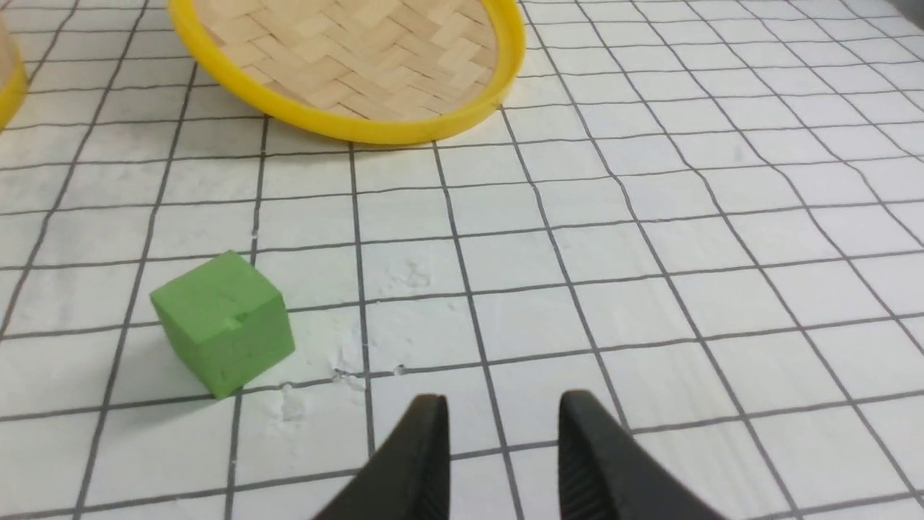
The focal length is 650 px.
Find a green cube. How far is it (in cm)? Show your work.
Position in the image: (219, 305)
Endpoints: (196, 268), (258, 375)
Size in the image = √((258 − 196)² + (375 − 268)²) = 124 px
Real size ≈ 4.7 cm
Distance = focal length × real size / size in the image = 650 × 4.7 / 124 = 24.6 cm
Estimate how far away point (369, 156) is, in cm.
36.9
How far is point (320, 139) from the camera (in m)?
0.377
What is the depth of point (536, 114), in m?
0.409
